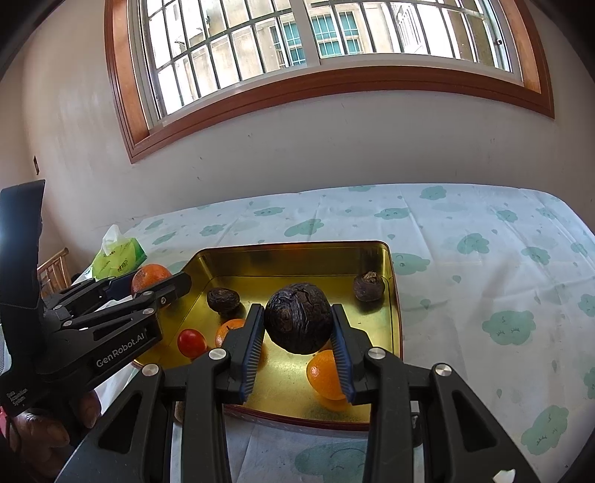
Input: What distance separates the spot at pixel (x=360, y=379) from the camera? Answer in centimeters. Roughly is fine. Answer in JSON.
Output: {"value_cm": 7}
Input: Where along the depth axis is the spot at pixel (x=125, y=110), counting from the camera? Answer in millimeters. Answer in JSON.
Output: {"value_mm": 580}
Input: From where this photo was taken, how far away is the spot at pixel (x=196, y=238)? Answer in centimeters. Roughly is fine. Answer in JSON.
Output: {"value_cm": 45}
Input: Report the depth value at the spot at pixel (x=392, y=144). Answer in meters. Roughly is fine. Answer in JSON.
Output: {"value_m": 0.51}
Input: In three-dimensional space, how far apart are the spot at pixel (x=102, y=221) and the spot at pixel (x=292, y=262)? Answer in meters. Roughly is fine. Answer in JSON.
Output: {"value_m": 1.40}
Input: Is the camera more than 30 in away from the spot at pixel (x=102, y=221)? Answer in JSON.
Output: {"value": true}
